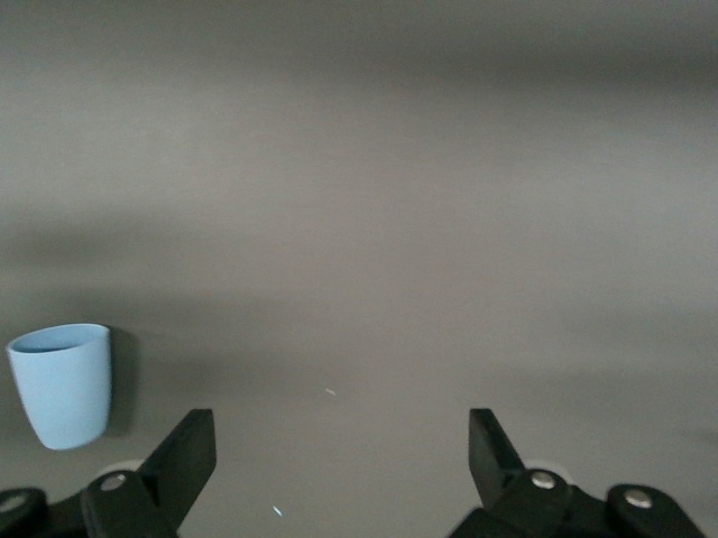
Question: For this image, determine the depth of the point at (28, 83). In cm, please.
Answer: About 41.4 cm

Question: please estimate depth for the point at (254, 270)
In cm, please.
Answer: About 42.7 cm

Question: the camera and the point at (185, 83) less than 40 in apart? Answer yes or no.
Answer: Yes

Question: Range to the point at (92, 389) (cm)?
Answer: About 42.3 cm

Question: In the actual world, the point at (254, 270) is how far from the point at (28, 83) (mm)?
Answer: About 281 mm

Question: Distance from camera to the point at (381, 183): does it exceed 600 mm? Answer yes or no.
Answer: No

